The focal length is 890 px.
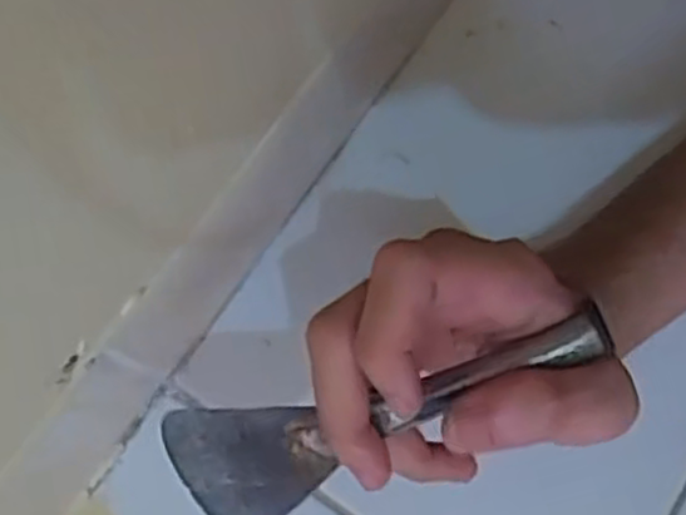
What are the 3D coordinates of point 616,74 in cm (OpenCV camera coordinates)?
(12.7, -8.6, 40.8)

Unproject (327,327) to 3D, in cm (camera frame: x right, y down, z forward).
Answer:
(-0.5, 2.0, 26.6)

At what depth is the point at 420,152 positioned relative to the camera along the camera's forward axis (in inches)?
15.73

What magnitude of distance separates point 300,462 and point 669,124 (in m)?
0.232

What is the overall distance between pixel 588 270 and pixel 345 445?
0.125m

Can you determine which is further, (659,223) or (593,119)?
(593,119)

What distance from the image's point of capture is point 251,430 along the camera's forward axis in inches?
11.39

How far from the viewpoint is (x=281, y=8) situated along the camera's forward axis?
0.435m

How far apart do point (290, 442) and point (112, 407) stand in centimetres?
12.4

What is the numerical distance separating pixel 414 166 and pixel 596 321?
14.4 centimetres

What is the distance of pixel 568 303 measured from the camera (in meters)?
0.276

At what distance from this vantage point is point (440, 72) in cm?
40.8

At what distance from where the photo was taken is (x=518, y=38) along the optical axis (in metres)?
0.414

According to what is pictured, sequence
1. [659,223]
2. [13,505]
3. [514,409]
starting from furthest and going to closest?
[13,505] > [659,223] > [514,409]

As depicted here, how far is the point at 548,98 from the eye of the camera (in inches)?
15.98

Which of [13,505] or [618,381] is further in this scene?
[13,505]

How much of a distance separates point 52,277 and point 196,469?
15.2 centimetres

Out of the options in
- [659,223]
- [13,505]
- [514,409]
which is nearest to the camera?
[514,409]

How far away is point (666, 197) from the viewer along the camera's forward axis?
35.0 centimetres

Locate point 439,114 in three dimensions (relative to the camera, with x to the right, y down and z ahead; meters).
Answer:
(0.044, -0.066, 0.400)

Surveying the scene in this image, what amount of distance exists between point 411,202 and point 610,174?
0.295ft

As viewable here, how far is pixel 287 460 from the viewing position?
29.2cm

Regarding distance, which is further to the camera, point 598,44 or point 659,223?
point 598,44
